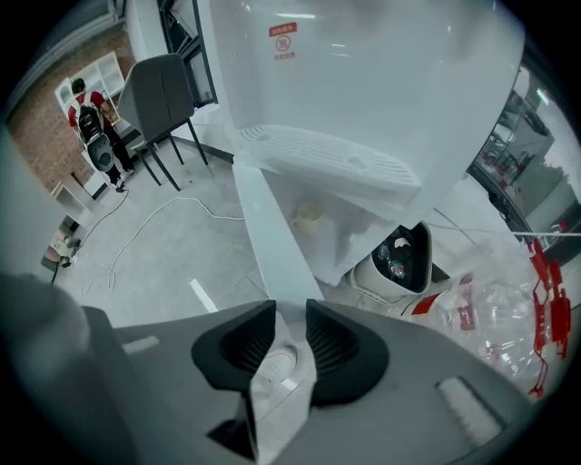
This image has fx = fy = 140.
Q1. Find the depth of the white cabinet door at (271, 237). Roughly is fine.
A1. Looks like 137 mm.

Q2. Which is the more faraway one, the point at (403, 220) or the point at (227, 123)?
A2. The point at (227, 123) lies farther out.

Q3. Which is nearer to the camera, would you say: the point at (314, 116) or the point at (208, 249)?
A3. I'd say the point at (314, 116).

